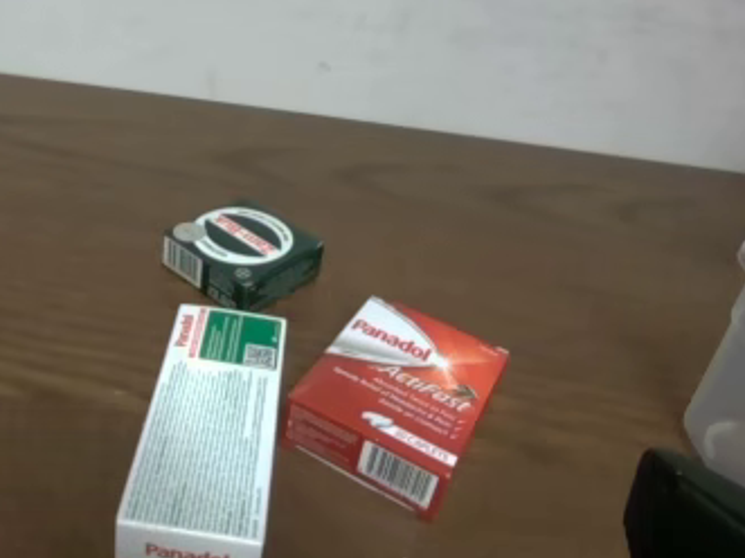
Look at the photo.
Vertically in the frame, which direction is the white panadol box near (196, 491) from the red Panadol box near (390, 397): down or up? down
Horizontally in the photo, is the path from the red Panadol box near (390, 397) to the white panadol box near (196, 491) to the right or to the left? left
